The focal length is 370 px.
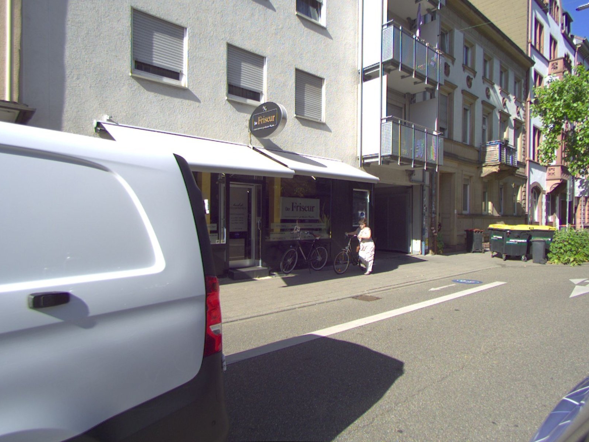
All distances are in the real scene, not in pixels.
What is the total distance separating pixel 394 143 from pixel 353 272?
3965 mm

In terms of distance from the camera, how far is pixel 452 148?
54.3 ft

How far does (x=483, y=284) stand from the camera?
8928 mm

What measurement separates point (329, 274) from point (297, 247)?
1097 mm

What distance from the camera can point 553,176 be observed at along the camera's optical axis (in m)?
26.1

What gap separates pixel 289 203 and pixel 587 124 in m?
12.6

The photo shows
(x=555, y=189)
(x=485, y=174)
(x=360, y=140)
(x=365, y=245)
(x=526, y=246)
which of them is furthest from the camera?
(x=555, y=189)

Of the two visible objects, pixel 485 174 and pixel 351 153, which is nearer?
pixel 351 153

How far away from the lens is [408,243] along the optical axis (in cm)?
1530

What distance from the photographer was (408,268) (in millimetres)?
11291

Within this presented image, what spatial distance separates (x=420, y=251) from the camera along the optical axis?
49.4 ft

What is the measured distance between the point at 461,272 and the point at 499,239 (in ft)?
16.9

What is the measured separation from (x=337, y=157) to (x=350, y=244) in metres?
2.74

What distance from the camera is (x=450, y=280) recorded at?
971 cm

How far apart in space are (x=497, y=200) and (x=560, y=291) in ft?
43.5

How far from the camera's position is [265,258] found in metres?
9.60

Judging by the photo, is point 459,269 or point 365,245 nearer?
point 365,245

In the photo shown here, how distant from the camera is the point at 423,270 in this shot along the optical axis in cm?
1106

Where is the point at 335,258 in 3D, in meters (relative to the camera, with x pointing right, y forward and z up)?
(1.11, 9.89, -0.96)

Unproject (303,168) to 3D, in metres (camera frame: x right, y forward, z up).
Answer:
(0.20, 8.33, 1.16)

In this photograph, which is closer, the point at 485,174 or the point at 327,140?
the point at 327,140

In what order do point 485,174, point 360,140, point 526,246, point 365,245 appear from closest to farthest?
point 365,245, point 360,140, point 526,246, point 485,174

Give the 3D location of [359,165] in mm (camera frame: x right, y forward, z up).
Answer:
(2182, 12198, 1754)
